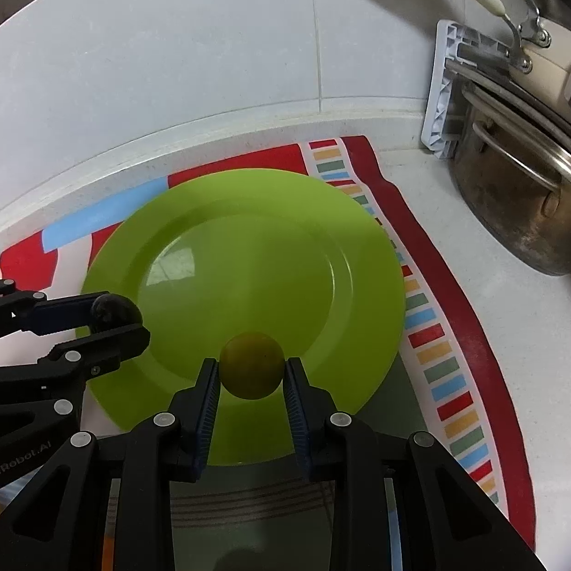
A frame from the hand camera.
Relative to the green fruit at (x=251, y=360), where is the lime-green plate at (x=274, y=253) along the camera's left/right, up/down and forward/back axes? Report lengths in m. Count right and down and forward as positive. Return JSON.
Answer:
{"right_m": 0.016, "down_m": -0.053, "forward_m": 0.089}
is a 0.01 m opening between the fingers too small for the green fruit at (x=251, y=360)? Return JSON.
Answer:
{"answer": true}
